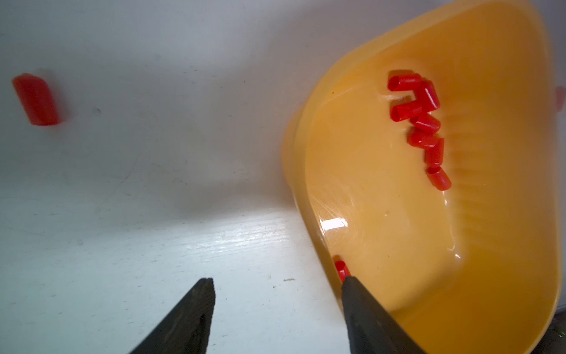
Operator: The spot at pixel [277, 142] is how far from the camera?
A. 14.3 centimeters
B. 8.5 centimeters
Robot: A
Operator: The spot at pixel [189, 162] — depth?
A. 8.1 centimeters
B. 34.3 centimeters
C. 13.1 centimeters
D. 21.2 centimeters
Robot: C
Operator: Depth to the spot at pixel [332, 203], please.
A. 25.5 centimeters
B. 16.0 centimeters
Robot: B
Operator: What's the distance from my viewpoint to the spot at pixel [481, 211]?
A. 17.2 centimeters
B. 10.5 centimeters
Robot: A
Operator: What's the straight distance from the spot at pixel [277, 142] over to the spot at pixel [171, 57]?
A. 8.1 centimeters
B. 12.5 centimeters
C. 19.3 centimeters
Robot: A
